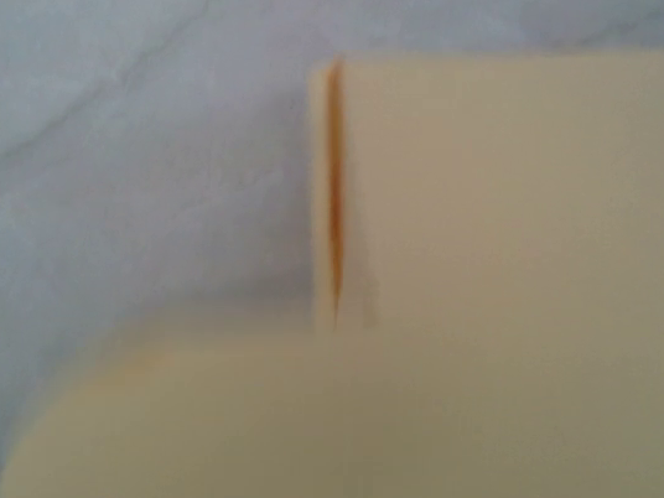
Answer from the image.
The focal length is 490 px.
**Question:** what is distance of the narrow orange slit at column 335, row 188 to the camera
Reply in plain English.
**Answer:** Looks like 16.3 centimeters.

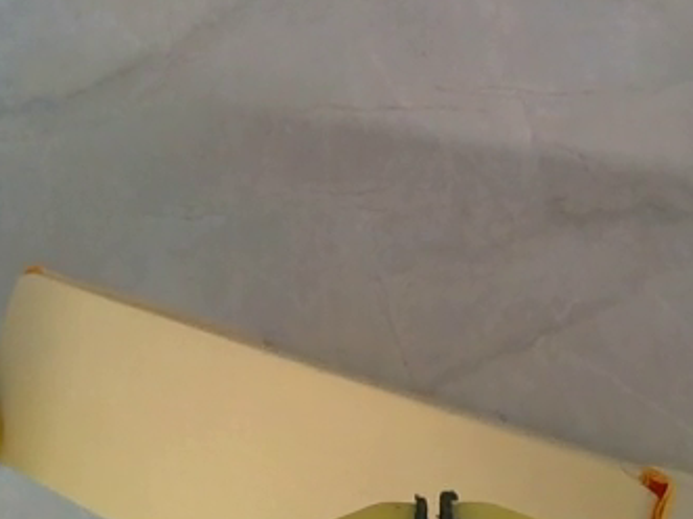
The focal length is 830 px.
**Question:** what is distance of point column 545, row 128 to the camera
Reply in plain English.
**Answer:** Looks like 25.6 centimeters.

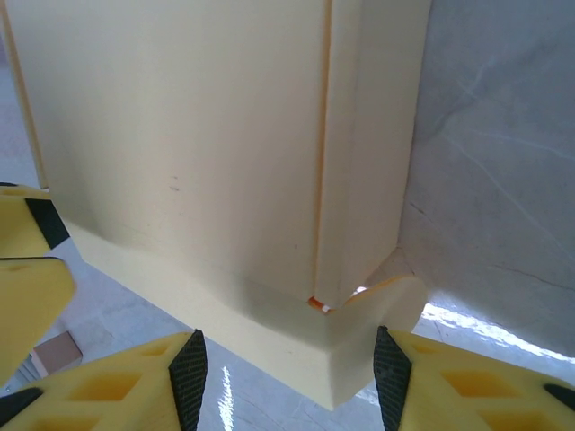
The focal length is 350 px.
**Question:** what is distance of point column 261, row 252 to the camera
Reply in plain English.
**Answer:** Looks like 9.1 centimeters.

